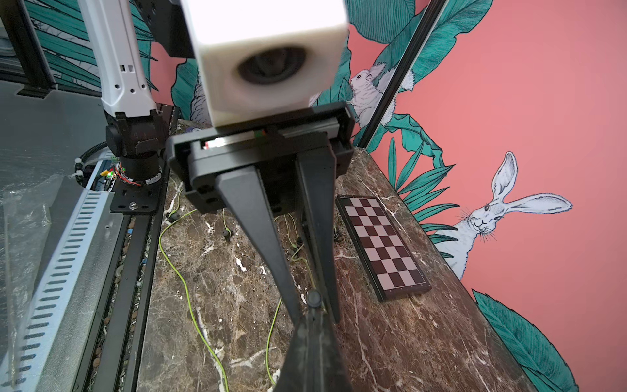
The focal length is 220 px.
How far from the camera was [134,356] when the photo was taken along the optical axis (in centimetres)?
29.0

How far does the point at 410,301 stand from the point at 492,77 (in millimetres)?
577

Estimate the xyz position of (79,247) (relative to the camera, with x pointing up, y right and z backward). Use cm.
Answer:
(-6.8, -36.9, -34.9)

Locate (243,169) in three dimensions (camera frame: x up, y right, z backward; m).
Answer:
(0.015, -0.034, -0.112)

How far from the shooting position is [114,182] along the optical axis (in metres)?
0.44

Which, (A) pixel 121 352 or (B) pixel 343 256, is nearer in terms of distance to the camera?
(A) pixel 121 352

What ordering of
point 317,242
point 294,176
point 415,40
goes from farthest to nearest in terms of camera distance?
point 415,40 > point 294,176 > point 317,242

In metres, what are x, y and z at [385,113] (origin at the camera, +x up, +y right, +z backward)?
(0.334, 0.304, -0.894)

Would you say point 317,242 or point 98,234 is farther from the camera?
point 98,234

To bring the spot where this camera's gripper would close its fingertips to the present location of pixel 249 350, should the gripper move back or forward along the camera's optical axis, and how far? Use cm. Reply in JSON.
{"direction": "forward", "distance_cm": 24.2}

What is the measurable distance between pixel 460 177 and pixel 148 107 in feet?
2.52

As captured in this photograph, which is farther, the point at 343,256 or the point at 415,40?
the point at 415,40

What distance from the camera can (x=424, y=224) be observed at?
738 mm

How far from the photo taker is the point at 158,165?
1.529ft

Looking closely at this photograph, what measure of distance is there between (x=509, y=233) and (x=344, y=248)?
411 millimetres

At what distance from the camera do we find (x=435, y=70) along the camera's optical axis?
0.71 metres

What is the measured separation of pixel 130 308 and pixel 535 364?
0.82m

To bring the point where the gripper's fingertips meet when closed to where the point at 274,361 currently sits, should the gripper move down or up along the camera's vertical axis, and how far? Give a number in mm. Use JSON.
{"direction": "down", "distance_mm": 179}

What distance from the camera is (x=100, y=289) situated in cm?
32.5

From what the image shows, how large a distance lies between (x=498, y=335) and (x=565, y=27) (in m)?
0.66

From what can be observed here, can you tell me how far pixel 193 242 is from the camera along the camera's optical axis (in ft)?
1.37

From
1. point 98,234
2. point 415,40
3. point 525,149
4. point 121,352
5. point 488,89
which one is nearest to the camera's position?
point 121,352

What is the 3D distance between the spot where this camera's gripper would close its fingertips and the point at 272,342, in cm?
31.1

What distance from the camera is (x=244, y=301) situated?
14.99 inches

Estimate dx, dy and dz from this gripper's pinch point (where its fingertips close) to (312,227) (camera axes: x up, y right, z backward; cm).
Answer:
(3.8, 0.0, -1.6)

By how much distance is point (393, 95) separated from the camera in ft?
2.80

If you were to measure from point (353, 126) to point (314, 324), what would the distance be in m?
0.10
